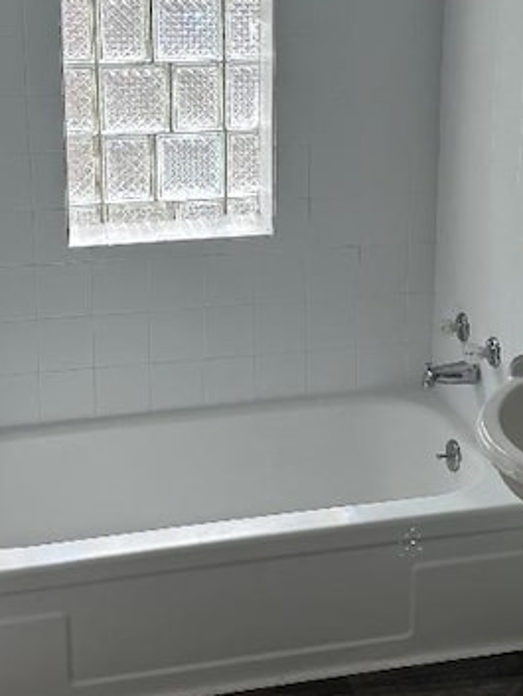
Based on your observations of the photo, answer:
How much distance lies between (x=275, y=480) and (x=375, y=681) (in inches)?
30.2

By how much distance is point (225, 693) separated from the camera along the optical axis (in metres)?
3.05

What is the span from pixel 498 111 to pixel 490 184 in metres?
0.21

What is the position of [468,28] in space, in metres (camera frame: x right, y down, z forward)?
(0.59, -0.90, 3.24)

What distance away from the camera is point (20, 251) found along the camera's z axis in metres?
3.34

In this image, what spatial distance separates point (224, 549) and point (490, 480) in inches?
29.7

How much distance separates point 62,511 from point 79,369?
41 centimetres

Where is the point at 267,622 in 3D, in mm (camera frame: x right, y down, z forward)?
(15, 672, 3029)

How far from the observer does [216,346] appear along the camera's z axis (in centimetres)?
361

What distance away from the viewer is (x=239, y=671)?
3047 millimetres

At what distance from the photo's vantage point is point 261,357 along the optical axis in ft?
12.0

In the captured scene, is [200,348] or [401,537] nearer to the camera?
[401,537]

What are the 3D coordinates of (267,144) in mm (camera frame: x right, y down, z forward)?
(17, -605, 3457)

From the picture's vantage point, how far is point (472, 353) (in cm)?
335

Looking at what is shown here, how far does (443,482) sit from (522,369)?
3.27ft

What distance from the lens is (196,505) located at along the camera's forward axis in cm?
363

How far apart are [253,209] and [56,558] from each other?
1259 millimetres

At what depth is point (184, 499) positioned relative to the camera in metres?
3.62

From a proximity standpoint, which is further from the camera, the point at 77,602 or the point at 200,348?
the point at 200,348

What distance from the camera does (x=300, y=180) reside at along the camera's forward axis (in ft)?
11.4
